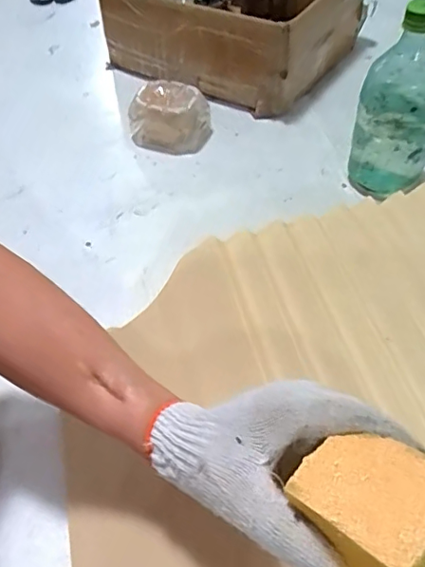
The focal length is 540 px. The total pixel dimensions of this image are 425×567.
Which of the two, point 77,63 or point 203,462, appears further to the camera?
point 77,63

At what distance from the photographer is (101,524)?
0.39 metres

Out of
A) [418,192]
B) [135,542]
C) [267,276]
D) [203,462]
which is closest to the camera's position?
[203,462]

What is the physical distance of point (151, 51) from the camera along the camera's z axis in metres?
0.79

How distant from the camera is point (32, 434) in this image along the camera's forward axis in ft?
1.50

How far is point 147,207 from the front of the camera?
2.083 ft

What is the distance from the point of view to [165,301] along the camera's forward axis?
447 millimetres

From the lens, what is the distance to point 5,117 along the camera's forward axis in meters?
0.81

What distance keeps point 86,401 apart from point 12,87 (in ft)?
2.31

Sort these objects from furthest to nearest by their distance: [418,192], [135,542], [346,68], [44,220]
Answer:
1. [346,68]
2. [44,220]
3. [418,192]
4. [135,542]

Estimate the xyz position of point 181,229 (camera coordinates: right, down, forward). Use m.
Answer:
(-0.035, -0.060, 0.603)

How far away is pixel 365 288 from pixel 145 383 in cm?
17.3

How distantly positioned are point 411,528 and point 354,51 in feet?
2.62

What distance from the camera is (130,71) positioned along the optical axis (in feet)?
2.76

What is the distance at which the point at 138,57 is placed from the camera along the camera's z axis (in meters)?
0.81

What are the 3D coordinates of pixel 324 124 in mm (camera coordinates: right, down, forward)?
(149, -211, 733)

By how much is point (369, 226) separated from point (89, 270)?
12.12 inches

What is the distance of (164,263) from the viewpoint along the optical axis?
1.893 feet

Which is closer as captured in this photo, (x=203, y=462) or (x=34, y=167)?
(x=203, y=462)

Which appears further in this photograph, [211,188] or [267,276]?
[211,188]

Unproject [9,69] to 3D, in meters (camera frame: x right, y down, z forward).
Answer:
(-0.344, -0.362, 0.898)

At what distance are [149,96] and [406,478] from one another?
0.60m

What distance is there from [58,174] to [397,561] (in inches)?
24.35
